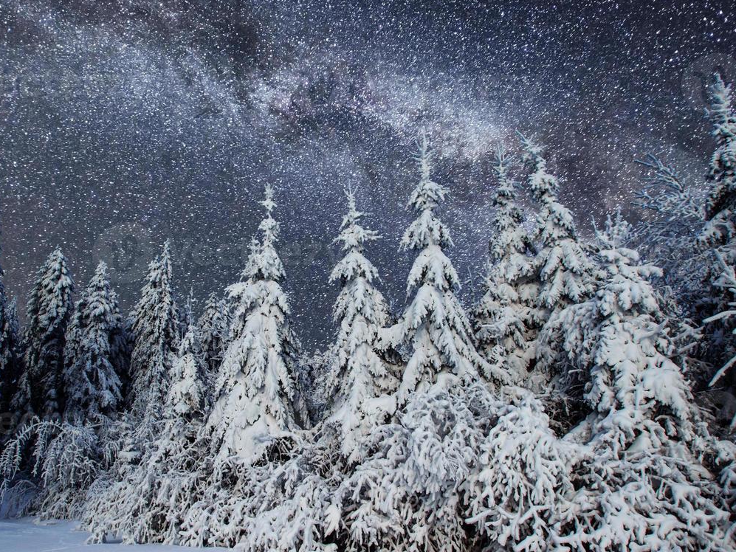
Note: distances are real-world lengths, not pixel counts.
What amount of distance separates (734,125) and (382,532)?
14700mm

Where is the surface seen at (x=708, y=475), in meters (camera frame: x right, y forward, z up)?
(7.03, 10.62, -4.14)

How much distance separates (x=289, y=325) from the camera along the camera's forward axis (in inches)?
696

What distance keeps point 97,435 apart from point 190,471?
1032cm

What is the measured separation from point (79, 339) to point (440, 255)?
25.6 metres

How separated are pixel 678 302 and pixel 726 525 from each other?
8.88m

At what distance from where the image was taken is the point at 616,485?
10.5 metres

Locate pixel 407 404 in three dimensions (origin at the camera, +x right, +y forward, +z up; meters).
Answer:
(1.06, 13.76, -3.58)

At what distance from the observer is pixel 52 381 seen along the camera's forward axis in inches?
1172

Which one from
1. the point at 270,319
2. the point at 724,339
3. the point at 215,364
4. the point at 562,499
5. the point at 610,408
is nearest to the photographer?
the point at 562,499

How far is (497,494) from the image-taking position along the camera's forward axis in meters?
9.96

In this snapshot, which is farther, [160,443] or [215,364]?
[215,364]

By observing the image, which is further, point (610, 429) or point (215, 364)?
point (215, 364)

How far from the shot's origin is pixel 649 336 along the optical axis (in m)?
12.0

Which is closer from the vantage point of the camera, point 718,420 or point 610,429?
point 610,429

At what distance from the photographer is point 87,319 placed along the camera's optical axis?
3161 cm

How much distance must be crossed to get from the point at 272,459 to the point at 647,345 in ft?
35.5

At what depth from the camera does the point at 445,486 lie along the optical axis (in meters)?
10.6

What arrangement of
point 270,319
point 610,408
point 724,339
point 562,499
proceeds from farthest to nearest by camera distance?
point 270,319, point 724,339, point 610,408, point 562,499

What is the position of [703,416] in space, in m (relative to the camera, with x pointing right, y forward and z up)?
(8.24, 12.63, -3.47)

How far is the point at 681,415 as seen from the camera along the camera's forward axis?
35.6ft

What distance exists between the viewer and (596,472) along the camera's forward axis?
10.7 metres

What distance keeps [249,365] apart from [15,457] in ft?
31.2
